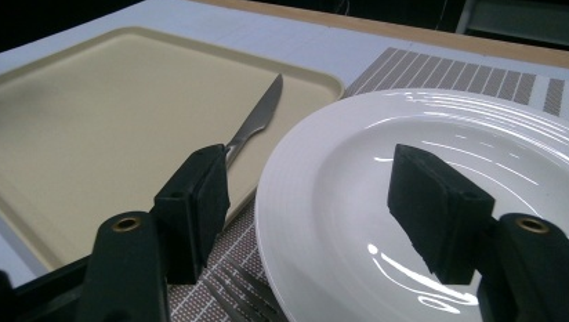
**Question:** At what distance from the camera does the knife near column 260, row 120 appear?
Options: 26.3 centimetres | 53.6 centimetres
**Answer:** 26.3 centimetres

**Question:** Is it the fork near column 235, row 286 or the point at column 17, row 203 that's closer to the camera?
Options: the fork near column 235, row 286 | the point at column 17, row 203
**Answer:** the fork near column 235, row 286

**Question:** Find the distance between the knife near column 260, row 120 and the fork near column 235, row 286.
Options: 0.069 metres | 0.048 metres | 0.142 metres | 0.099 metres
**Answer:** 0.142 metres

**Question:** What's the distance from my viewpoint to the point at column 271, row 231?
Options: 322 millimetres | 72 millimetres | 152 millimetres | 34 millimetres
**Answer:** 152 millimetres

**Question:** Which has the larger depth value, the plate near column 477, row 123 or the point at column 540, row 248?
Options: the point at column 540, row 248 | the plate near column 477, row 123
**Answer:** the plate near column 477, row 123

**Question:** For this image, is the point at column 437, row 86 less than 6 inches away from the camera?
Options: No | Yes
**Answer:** No

